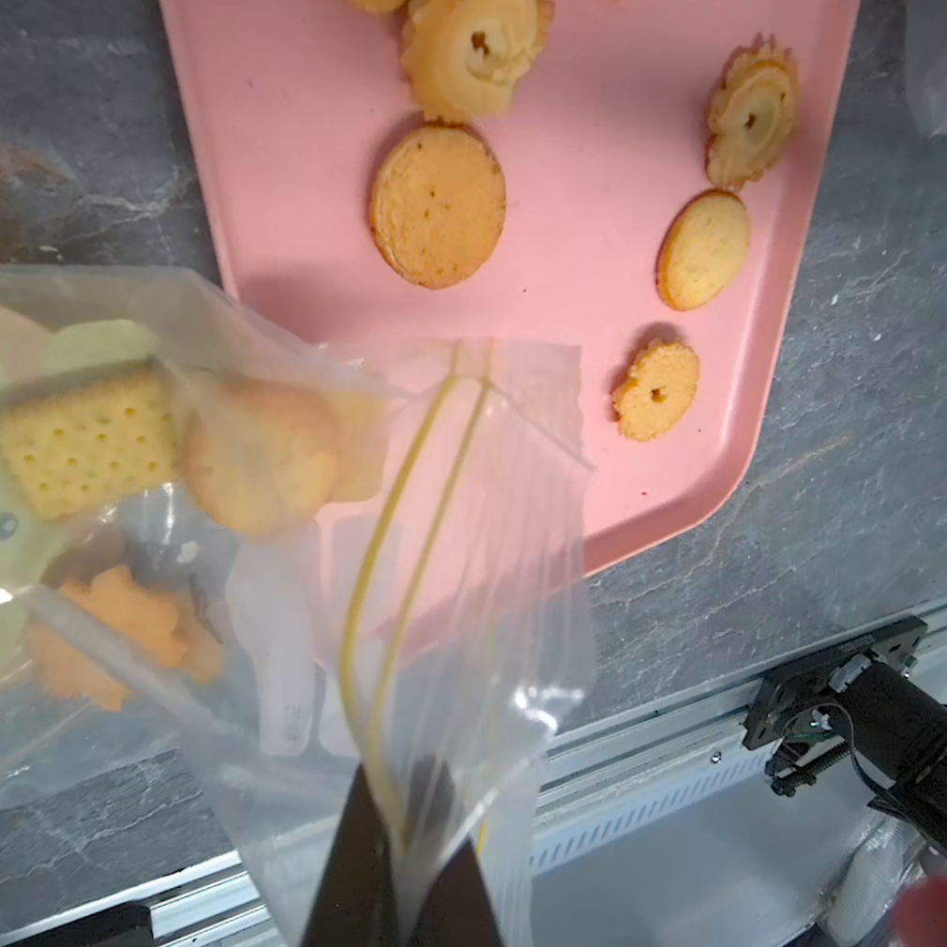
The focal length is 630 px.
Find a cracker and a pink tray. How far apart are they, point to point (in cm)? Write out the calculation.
Cracker: at (86, 443), depth: about 15.8 cm
Pink tray: at (293, 88), depth: about 15.5 cm
Difference across the image: about 9.7 cm
Depth difference = 15.8 - 15.5 = 0.3 cm
Total distance = sqrt(difference across the image^2 + depth difference^2) = sqrt(9.7^2 + 0.3^2) = 9.7 cm
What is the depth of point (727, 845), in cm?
55.5
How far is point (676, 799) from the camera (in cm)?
45.9
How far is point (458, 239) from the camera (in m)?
0.185
